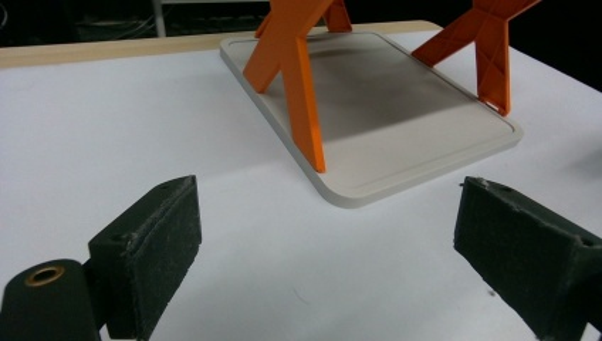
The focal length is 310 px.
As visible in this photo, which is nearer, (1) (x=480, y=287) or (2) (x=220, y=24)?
(1) (x=480, y=287)

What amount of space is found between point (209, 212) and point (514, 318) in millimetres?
195

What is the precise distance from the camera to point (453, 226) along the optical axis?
222 millimetres

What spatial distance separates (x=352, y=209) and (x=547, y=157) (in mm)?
230

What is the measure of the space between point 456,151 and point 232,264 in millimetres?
216

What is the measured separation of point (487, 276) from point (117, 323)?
0.081 meters

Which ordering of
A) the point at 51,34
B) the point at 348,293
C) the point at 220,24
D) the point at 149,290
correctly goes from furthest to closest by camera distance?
1. the point at 220,24
2. the point at 51,34
3. the point at 348,293
4. the point at 149,290

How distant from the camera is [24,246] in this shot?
16.6 centimetres

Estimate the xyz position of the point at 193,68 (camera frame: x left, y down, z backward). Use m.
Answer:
(0.112, -0.106, -0.320)

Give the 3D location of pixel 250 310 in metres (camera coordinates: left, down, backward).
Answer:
(0.026, 0.073, -0.160)

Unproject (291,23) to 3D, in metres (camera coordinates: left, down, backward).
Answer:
(0.006, -0.096, -0.201)

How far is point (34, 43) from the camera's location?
1.420m

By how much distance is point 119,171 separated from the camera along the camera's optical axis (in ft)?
0.694

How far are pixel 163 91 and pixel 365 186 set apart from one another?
202 millimetres

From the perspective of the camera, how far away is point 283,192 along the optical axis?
0.219m

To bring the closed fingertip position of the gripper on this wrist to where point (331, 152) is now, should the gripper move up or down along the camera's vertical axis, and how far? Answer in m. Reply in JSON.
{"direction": "up", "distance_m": 0.022}

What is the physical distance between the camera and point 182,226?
0.083 m

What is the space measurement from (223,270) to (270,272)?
1.04 inches

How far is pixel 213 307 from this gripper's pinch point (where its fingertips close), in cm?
9.5

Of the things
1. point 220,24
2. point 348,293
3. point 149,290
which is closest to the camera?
point 149,290

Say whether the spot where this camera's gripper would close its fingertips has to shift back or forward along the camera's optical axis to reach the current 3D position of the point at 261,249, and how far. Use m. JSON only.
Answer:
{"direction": "forward", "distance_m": 0.072}

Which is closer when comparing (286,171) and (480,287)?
(480,287)

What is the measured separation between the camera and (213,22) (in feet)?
6.700

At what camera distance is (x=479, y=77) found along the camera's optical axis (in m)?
0.336

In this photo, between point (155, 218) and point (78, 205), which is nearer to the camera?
point (155, 218)

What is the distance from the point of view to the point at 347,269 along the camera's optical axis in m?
0.185

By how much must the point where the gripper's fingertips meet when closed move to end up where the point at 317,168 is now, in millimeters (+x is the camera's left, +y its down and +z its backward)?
(-2, -9, -106)
